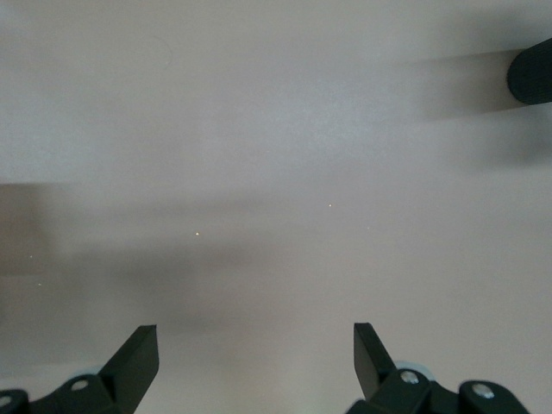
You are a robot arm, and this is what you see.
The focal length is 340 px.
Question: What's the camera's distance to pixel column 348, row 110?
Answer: 57.6 centimeters

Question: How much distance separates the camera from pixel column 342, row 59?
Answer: 56.2 centimeters

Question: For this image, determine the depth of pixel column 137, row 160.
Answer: 58.5 centimeters

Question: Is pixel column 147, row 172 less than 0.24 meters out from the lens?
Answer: Nope

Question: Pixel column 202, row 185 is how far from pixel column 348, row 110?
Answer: 28.8 centimeters

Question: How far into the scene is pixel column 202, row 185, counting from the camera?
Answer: 59.2 centimeters

